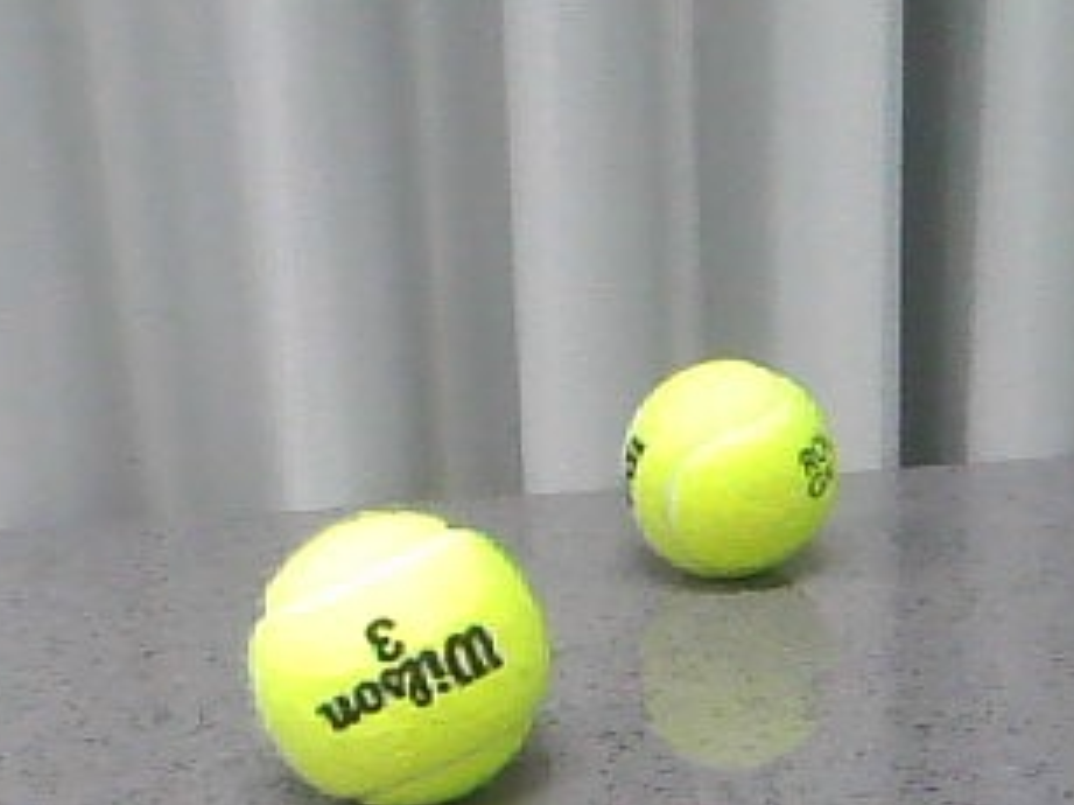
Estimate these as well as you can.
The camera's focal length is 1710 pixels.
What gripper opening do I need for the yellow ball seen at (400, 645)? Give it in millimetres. 65 mm
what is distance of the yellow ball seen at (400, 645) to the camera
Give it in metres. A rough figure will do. 0.37 m
